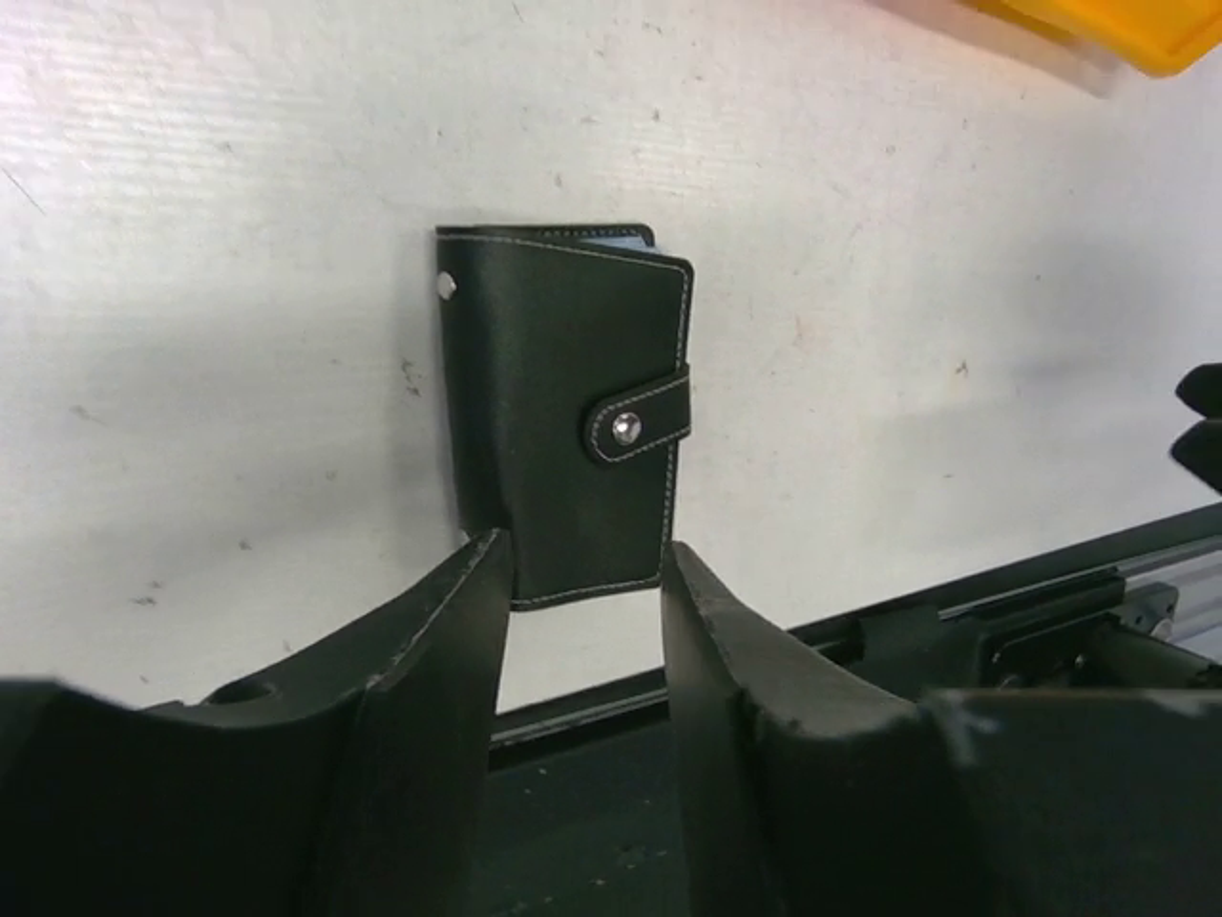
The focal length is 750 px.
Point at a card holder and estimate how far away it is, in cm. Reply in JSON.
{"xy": [566, 319], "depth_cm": 21.1}
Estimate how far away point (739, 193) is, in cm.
25.3
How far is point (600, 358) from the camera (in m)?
0.22
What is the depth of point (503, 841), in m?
0.27
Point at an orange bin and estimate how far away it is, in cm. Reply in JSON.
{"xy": [1165, 37], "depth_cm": 29.2}
